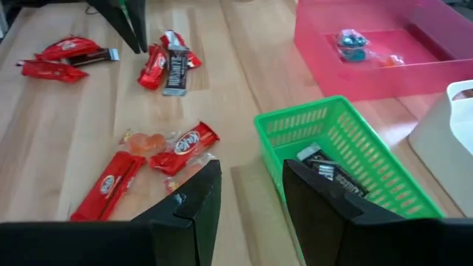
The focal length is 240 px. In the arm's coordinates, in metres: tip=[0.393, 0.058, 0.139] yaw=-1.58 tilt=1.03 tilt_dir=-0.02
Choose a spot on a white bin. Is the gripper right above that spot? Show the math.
White bin: at (440, 137)
Spot straight below the gripper: (245, 249)
Offset right in the picture ~ 0.214 m
Offset up in the picture ~ 0.104 m
Picture right, in the arm's axes = (cos(yaw), sin(yaw)) = (cos(-1.58), sin(-1.58)) = (-0.009, -1.000)
Picture up, in the arm's axes = (-sin(yaw), cos(yaw)) = (1.000, -0.009)
Move = offset right * picture right + offset up * picture up = 0.214 * (-0.009, -1.000) + 0.104 * (1.000, -0.009) = (0.102, -0.215) m
Target = tip + move = (0.393, 0.058) + (0.102, -0.215) = (0.495, -0.157) m
Distance to move = sqrt(0.102**2 + (-0.215)**2) = 0.238 m
Lined up (within 0.02 m)? 0.238 >= 0.02, so no
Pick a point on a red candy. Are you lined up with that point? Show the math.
Red candy: at (199, 139)
Spot straight below the gripper: (245, 249)
Offset right in the picture ~ -0.051 m
Offset up in the picture ~ 0.115 m
Picture right, in the arm's axes = (cos(yaw), sin(yaw)) = (cos(-1.58), sin(-1.58)) = (-0.009, -1.000)
Picture up, in the arm's axes = (-sin(yaw), cos(yaw)) = (1.000, -0.009)
Move = offset right * picture right + offset up * picture up = -0.051 * (-0.009, -1.000) + 0.115 * (1.000, -0.009) = (0.115, 0.050) m
Target = tip + move = (0.393, 0.058) + (0.115, 0.050) = (0.508, 0.108) m
Distance to move = sqrt(0.115**2 + 0.050**2) = 0.125 m
Lined up (within 0.02 m)? 0.125 >= 0.02, so no
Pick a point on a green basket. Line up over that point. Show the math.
Green basket: at (326, 122)
Spot straight below the gripper: (245, 249)
Offset right in the picture ~ 0.099 m
Offset up in the picture ~ 0.136 m
Picture right, in the arm's axes = (cos(yaw), sin(yaw)) = (cos(-1.58), sin(-1.58)) = (-0.009, -1.000)
Picture up, in the arm's axes = (-sin(yaw), cos(yaw)) = (1.000, -0.009)
Move = offset right * picture right + offset up * picture up = 0.099 * (-0.009, -1.000) + 0.136 * (1.000, -0.009) = (0.135, -0.100) m
Target = tip + move = (0.393, 0.058) + (0.135, -0.100) = (0.528, -0.042) m
Distance to move = sqrt(0.135**2 + (-0.100)**2) = 0.168 m
Lined up before moving (within 0.02 m)? 0.168 >= 0.02, so no
